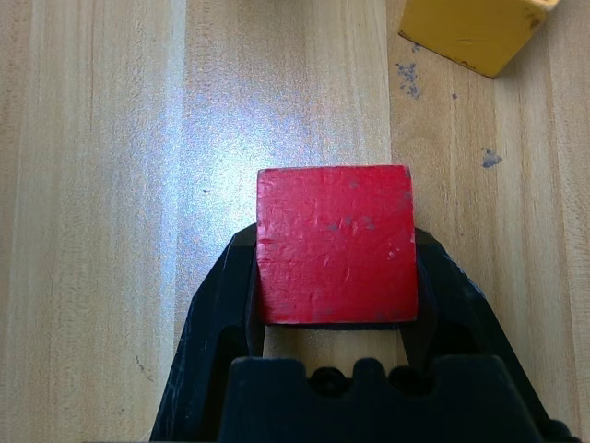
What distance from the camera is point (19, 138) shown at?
147mm

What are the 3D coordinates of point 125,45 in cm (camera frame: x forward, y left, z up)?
(14.7, 6.7, 7.2)

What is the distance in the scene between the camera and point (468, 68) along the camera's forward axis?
0.132m

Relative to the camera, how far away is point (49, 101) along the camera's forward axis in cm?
14.7

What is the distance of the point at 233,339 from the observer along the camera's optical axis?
7.8 centimetres

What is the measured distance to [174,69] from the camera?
0.144 meters

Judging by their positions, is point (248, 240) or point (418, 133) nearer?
point (248, 240)

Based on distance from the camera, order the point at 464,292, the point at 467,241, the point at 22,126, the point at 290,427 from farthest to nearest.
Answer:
1. the point at 22,126
2. the point at 467,241
3. the point at 464,292
4. the point at 290,427

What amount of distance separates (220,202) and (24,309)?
0.282 feet

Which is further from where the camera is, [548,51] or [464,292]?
[548,51]

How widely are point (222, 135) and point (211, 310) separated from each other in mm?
79

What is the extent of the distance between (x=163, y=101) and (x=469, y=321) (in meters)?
0.130

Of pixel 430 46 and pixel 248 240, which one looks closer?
pixel 248 240

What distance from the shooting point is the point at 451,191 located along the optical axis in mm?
128

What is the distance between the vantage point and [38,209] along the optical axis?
0.466 feet

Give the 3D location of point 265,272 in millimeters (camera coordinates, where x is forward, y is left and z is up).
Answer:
(92, 6, -13)

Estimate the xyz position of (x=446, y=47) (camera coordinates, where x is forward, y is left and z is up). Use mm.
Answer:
(128, -56, 62)

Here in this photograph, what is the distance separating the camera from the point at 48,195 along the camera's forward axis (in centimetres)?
14.2

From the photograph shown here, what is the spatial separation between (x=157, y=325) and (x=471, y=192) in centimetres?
12.3

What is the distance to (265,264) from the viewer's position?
93 mm

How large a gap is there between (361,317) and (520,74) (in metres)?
0.110

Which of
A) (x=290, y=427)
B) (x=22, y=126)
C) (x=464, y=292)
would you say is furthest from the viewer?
(x=22, y=126)
